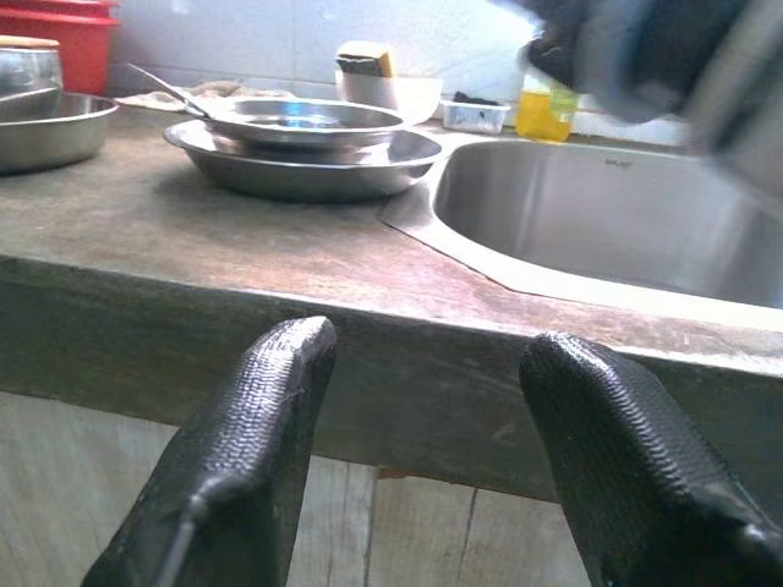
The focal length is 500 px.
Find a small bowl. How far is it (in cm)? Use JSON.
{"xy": [414, 97], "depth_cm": 58.6}
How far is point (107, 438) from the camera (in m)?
0.273
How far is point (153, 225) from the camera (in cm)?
24.6
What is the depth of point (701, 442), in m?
0.064
